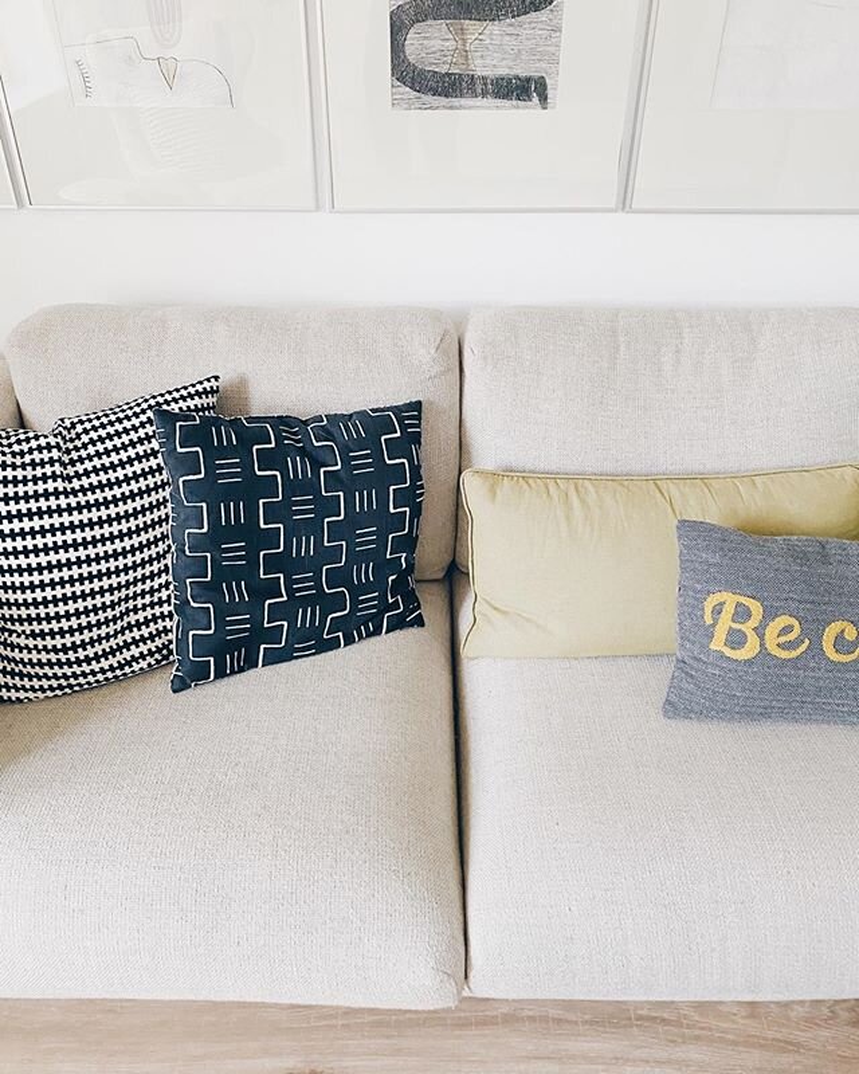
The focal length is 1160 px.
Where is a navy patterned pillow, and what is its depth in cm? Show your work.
Pixel: (289, 534)
Edges: (173, 690), (418, 403)
Size in pixels = sqrt((418 - 173)^2 + (690 - 403)^2) = 377 px
Real size ≈ 61.0 cm
Distance from the camera = focal length * real size / size in pixels = 1160 * 61.0 / 377 = 187.7 cm
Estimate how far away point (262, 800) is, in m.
1.68
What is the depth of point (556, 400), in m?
1.98
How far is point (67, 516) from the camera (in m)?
1.80
